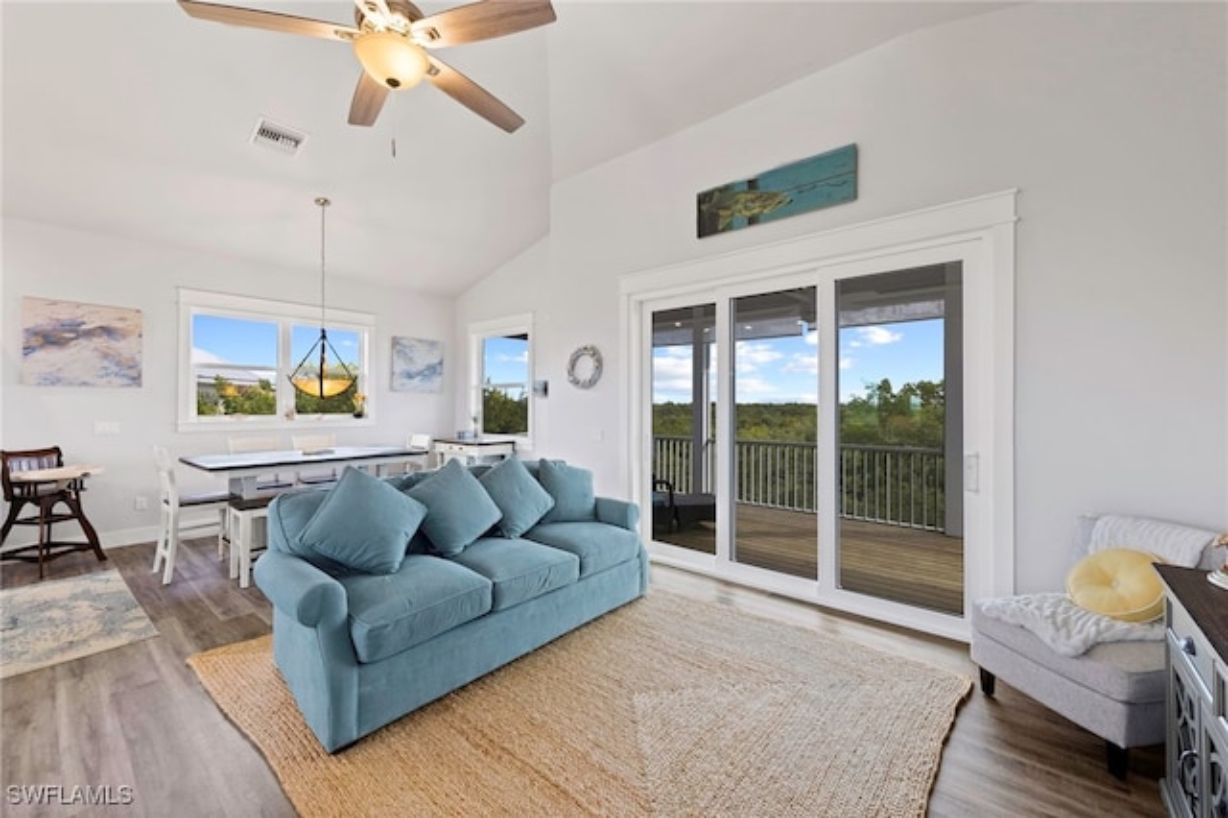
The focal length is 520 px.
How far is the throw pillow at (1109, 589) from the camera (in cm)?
207.2
